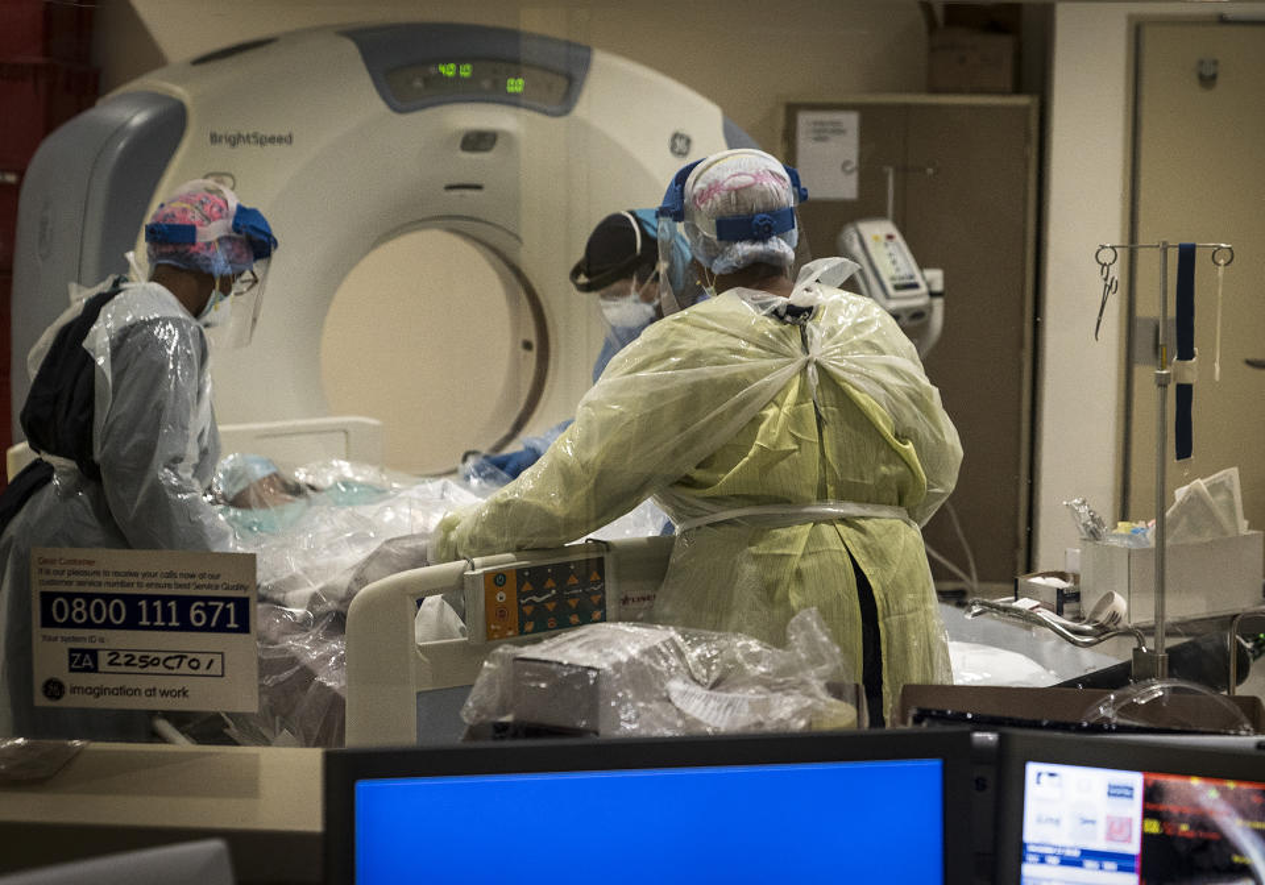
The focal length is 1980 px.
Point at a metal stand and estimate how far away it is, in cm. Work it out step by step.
Pixel: (1165, 378)
Opposite edges: (1153, 678), (1161, 240)
Size in pixels = sqrt((1161 - 1153)^2 + (678 - 240)^2) = 438 px
Physical size ≈ 102.6 cm
Depth = focal length * physical size / size in pixels = 1980 * 102.6 / 438 = 463.8 cm
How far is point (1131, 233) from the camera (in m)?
4.684
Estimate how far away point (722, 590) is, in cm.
469.3
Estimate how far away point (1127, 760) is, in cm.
331.4
